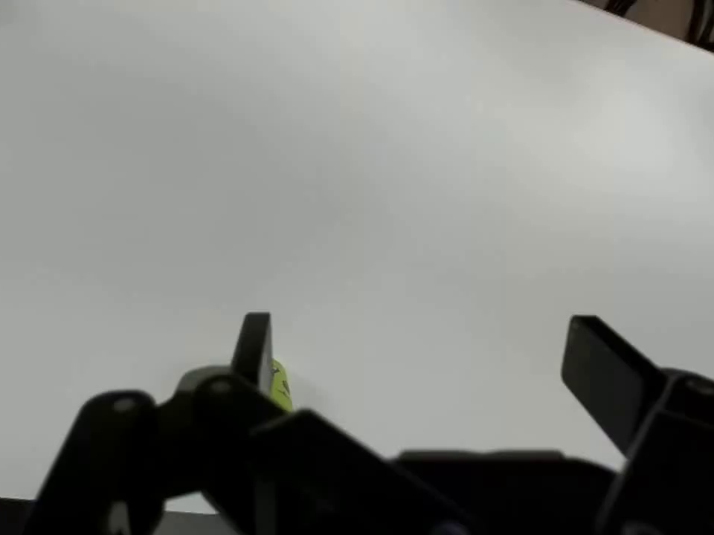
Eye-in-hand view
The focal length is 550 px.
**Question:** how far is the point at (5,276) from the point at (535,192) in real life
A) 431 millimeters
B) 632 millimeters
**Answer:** B

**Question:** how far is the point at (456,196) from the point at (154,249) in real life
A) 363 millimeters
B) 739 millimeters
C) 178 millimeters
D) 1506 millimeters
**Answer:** A

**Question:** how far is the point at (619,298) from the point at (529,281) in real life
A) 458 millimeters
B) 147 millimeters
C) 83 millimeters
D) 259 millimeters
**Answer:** B

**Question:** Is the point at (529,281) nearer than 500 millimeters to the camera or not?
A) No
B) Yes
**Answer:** A

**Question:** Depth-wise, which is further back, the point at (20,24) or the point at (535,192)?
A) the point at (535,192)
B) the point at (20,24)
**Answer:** A

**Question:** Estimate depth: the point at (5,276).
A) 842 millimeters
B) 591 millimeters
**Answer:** B

